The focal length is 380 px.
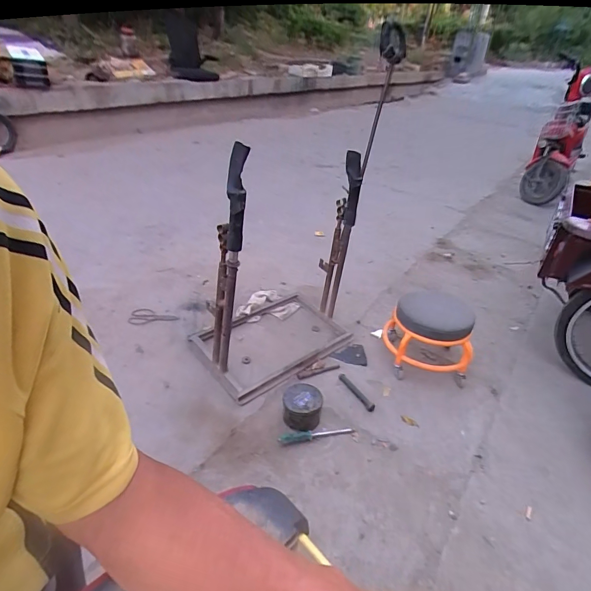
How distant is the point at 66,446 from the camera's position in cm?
29.4

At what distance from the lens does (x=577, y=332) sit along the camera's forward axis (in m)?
1.32

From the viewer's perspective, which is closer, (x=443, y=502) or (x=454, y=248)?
(x=443, y=502)

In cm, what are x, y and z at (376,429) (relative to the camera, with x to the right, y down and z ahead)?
(25.3, 42.0, 118.9)

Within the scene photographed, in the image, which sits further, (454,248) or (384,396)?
(454,248)

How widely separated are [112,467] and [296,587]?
0.18 metres

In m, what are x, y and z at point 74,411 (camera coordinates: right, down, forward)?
(-0.171, 0.090, 0.294)

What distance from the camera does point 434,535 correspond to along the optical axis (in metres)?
0.93

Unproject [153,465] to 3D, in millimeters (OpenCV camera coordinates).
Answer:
(-138, 165, 370)

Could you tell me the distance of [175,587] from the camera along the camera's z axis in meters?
0.30

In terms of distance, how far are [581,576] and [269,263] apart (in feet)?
4.96

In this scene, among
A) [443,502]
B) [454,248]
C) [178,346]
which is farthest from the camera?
[454,248]

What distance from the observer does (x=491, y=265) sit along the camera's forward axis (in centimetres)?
209.7

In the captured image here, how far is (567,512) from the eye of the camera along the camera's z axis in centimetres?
99.8

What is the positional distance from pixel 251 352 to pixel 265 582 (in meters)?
1.10

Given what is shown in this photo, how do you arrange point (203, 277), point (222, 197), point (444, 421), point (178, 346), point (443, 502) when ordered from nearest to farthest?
point (443, 502) < point (444, 421) < point (178, 346) < point (203, 277) < point (222, 197)

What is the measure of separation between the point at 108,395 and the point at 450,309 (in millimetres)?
1199

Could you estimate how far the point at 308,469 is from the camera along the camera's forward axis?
1.07 m

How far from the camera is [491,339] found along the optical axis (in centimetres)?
153.5

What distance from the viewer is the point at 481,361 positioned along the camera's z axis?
143.6cm

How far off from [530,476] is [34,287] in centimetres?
128.7

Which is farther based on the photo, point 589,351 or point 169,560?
point 589,351

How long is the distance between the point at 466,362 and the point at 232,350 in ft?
2.72
